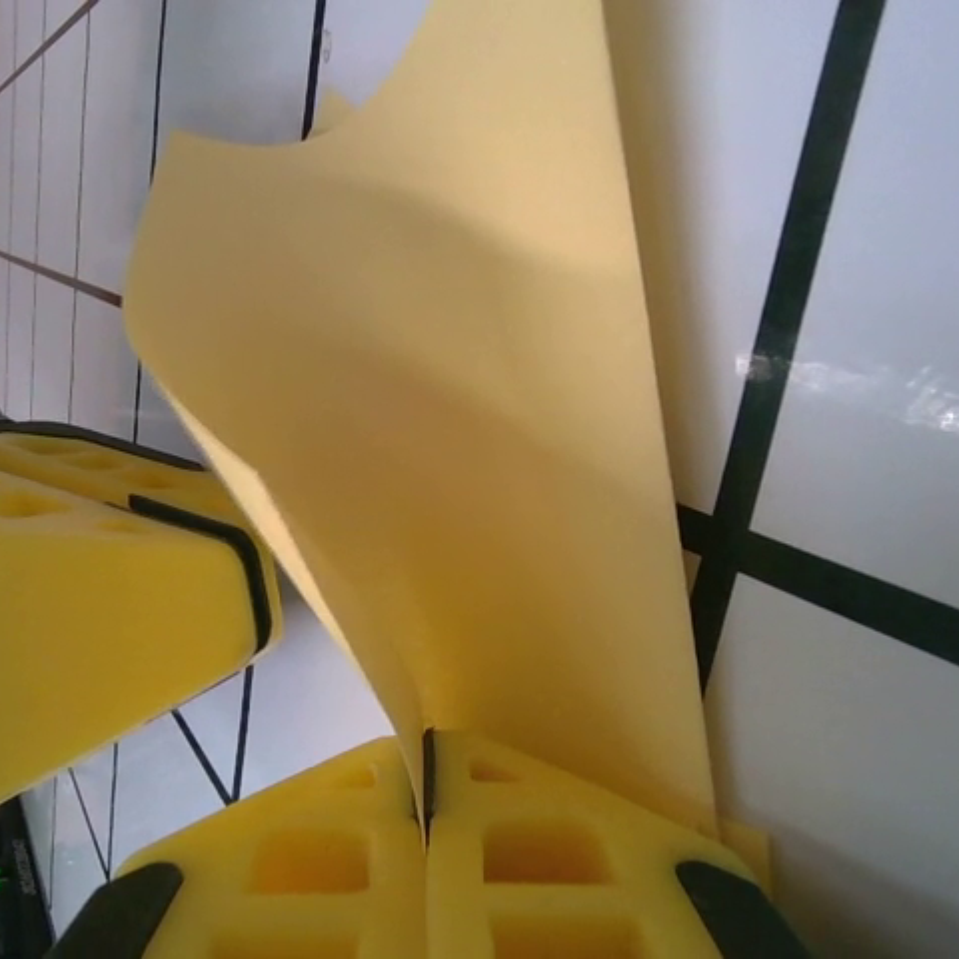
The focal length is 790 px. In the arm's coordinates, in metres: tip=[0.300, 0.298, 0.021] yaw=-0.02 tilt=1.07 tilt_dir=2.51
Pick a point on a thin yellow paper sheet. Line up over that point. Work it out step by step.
Thin yellow paper sheet: at (384, 310)
Where the gripper would land: (503, 762)
Gap right in the image ≈ -0.013 m
Gap up in the image ≈ 0.060 m
Image right, in the arm's axes = (cos(yaw), sin(yaw)) = (cos(-0.02), sin(-0.02)) = (1.000, -0.020)
Image up, in the arm's axes = (-sin(yaw), cos(yaw)) = (0.020, 1.000)
Move = gap right × image right + gap up × image up = -0.013 × (1.000, -0.020) + 0.060 × (0.020, 1.000) = (-0.012, 0.060) m
Goal = tip + move = (0.300, 0.298) + (-0.012, 0.060) = (0.288, 0.358) m
Length of the move = √((-0.012)² + 0.060²) = 0.061 m
Lined up before moving (within 0.02 m)? 0.061 ≥ 0.02, so no
